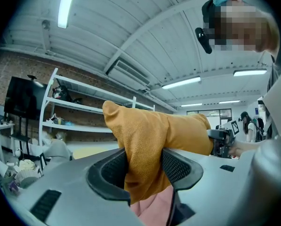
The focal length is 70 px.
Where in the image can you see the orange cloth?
(147, 149)

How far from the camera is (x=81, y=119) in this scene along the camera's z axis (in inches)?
62.99

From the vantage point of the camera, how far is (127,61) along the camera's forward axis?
1.781 metres

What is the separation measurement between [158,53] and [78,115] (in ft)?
8.299

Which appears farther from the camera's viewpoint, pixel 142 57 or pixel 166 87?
pixel 166 87

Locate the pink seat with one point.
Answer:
(153,212)

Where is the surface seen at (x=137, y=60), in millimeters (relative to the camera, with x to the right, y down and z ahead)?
(-79, -1451, 1739)

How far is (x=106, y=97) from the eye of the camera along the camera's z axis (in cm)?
192.3

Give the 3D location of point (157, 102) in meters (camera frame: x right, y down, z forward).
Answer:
(0.951, -0.599, 3.918)

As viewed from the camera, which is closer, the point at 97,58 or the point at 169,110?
the point at 97,58

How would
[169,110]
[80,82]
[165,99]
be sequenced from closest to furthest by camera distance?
[80,82] → [165,99] → [169,110]

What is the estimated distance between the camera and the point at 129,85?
2.509 meters

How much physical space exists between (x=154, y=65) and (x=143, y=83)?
75.1 cm

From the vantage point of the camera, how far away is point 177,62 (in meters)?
1.592

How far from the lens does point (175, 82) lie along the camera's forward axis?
6.477 feet

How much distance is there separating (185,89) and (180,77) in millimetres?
1044

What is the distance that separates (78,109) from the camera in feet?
5.054

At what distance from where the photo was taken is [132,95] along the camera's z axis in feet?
9.359

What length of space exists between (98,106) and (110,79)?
0.928 m
